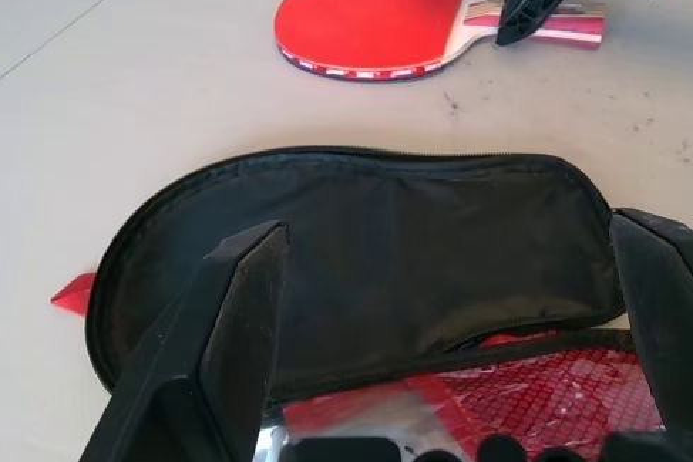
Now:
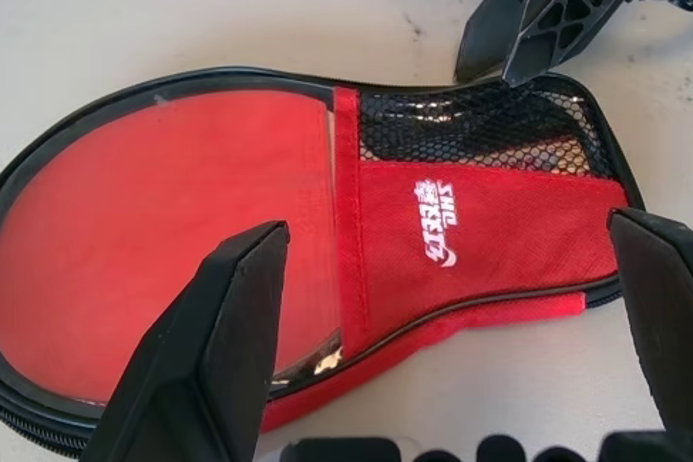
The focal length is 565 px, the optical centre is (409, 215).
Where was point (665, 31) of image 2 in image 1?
[665, 102]
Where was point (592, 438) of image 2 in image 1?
out of view
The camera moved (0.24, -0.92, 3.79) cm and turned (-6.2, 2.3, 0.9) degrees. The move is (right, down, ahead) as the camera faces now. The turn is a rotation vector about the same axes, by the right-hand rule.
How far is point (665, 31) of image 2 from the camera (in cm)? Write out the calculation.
Match in image 1: (665, 102)
Lens distortion: small
With the camera's turn undone = (665, 102) rotated by (6.2, -2.3, -0.9) degrees = (643, 35)
Disparity in x = 643 - 665 = -22 px
Pixels from centre = 643 - 409 = 234 px
Depth = (focal length × move right - pixels from centre × move ahead) / disparity = (565 × 0.24 - 234 × 3.79) / (-22) = (135.6 - 886.86) / (-22) = -751.26 / (-22) = 34.1 cm
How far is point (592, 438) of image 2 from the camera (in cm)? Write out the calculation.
Match in image 1: out of view, so can't triangulate
Estimated depth ≈ 21.1 cm
